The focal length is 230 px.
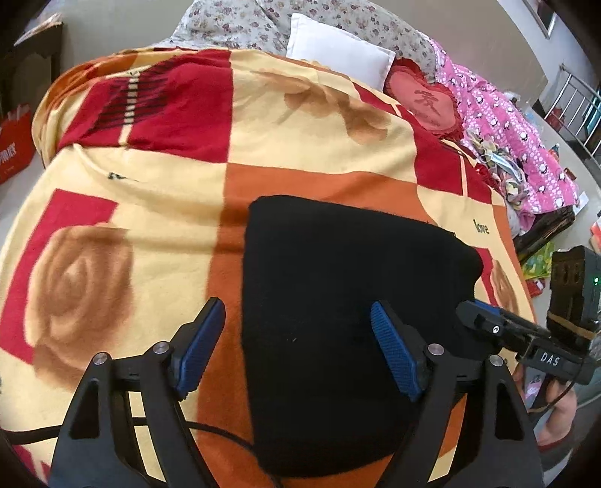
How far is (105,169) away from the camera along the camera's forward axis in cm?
15.3

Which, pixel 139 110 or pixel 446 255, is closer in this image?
pixel 446 255

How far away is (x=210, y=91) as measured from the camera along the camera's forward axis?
20.7 centimetres

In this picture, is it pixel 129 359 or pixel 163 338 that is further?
pixel 163 338

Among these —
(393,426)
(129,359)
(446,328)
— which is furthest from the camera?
(446,328)

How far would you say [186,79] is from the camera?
194 millimetres

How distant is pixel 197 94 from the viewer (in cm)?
20.4

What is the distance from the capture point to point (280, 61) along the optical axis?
0.314 metres

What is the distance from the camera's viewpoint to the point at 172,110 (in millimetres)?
199

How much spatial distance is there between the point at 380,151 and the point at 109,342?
33.1 cm

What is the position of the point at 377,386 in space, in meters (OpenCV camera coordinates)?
(0.046, 0.082, 0.111)

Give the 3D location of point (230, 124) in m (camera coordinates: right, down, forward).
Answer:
(-0.075, -0.135, 0.224)

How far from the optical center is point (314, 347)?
116 millimetres

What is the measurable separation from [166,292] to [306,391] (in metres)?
0.101

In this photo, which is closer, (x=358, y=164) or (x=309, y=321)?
(x=309, y=321)

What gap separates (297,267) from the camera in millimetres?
132

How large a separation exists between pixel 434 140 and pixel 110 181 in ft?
1.399

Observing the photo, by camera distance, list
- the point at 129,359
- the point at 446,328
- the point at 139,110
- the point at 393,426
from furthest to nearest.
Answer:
the point at 139,110 → the point at 446,328 → the point at 393,426 → the point at 129,359

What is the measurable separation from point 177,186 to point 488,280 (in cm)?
40.5

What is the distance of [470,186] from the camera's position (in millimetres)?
331

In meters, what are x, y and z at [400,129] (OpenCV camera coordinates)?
(0.144, -0.162, 0.273)

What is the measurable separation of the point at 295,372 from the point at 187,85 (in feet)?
0.966

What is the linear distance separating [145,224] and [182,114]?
0.144 meters
